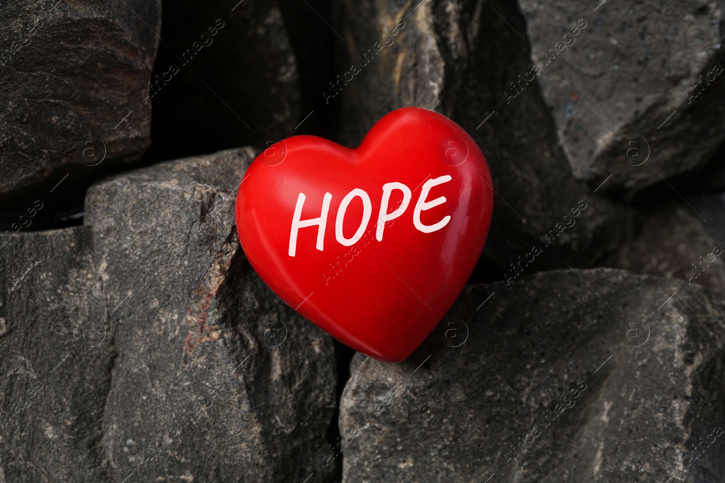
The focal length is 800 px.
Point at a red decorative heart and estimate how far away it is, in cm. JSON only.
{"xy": [347, 233], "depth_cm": 18.5}
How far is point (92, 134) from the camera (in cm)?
20.8
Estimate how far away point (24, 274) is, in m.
0.20
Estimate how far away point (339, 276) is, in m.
0.19
